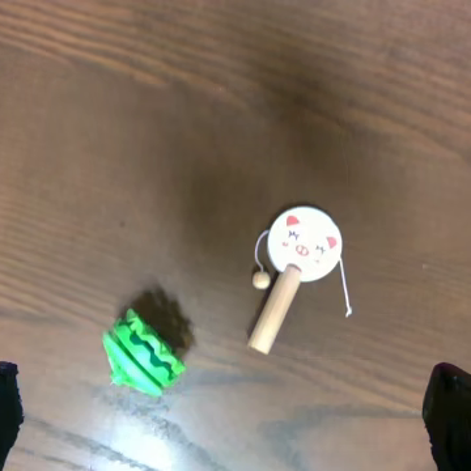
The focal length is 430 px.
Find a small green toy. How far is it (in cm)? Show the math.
Position in the image: (148, 368)
Edges: (108, 331), (165, 387)
Span in the image = √((165 - 108)² + (387 - 331)²) = 80 px
Actual span ≈ 4.7 cm
Depth = focal length × actual span / span in the image = 430 × 4.7 / 80 = 25.3 cm
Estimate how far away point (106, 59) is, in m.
0.32
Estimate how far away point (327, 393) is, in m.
0.28
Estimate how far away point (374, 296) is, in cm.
29.3
